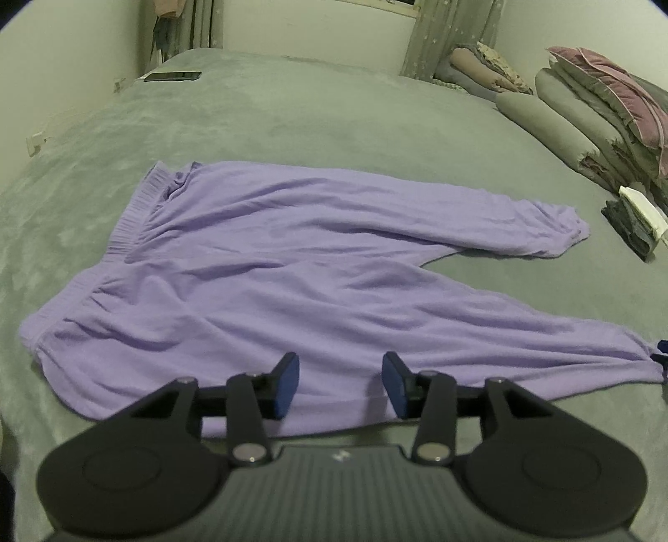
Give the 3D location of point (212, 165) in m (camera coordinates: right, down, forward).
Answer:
(-0.136, -0.127, 0.288)

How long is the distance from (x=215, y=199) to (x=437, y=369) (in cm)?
22.5

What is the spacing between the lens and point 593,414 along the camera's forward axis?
0.573 feet

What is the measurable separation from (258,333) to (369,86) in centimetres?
87.7

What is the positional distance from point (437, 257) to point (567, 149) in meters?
0.969

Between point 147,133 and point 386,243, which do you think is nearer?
point 386,243

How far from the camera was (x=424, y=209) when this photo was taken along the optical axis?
12.59 inches

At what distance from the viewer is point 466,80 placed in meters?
1.702

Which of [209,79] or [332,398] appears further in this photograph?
[209,79]

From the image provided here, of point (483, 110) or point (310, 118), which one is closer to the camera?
point (310, 118)

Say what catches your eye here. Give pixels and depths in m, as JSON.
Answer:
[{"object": "grey bed", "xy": [313, 113], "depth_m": 0.496}, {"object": "dark phone", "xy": [173, 76], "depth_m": 0.633}]

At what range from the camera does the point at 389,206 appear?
303mm

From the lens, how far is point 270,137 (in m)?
0.386

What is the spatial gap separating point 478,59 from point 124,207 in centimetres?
234.0

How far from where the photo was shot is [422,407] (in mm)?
98

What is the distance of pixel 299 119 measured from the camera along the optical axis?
457mm

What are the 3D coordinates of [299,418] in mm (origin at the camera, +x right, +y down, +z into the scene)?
(-22, 69, 151)

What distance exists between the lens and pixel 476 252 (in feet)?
0.955
